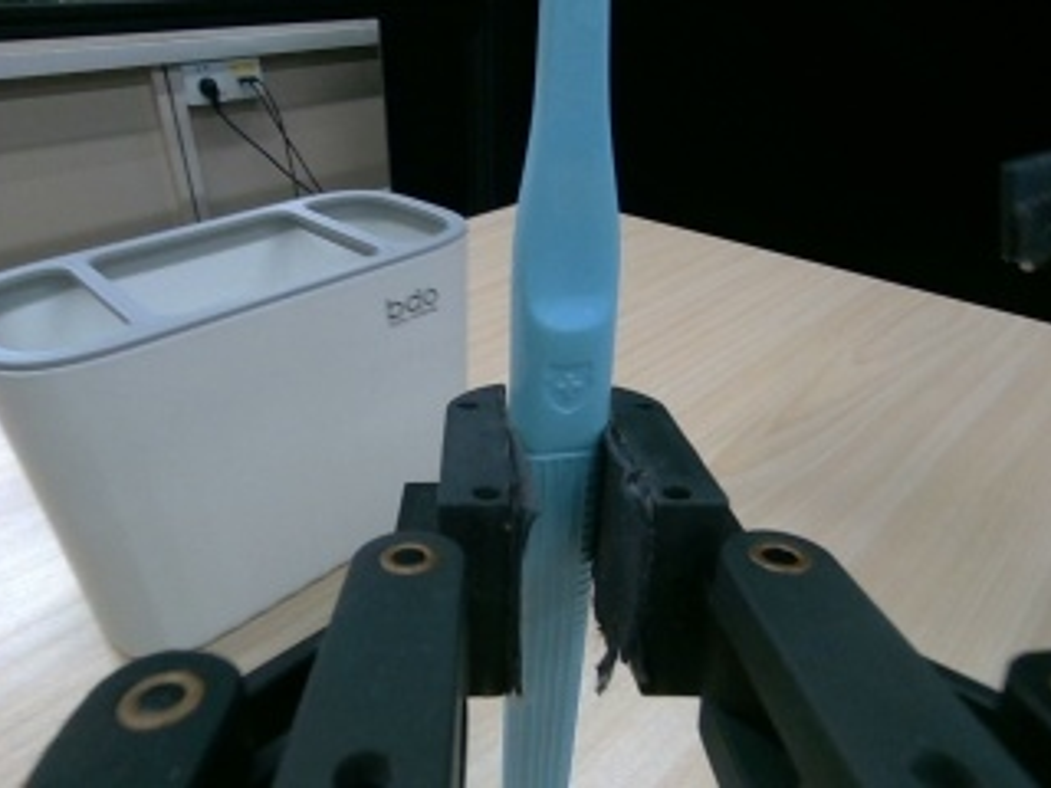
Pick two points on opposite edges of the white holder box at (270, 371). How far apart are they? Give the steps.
Actual span ≈ 13.8 cm
Edges: (38, 487), (464, 275)
Span in pixels = √((464 − 38)² + (487 − 275)²) = 476 px
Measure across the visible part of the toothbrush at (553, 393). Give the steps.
Actual span ≈ 1.1 cm
Edges: (510, 392), (608, 395)
Span in pixels = √((608 − 510)² + (395 − 392)²) = 98 px
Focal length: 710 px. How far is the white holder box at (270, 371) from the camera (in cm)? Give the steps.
Distance from the camera = focal length × actual span ÷ span in pixels = 710 × 13.8 ÷ 476 = 20.6 cm
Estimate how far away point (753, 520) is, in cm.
27.8
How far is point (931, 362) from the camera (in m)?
0.383
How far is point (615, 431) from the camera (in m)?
0.080
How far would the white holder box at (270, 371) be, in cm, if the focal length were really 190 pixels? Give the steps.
Distance from the camera = focal length × actual span ÷ span in pixels = 190 × 13.8 ÷ 476 = 5.5 cm
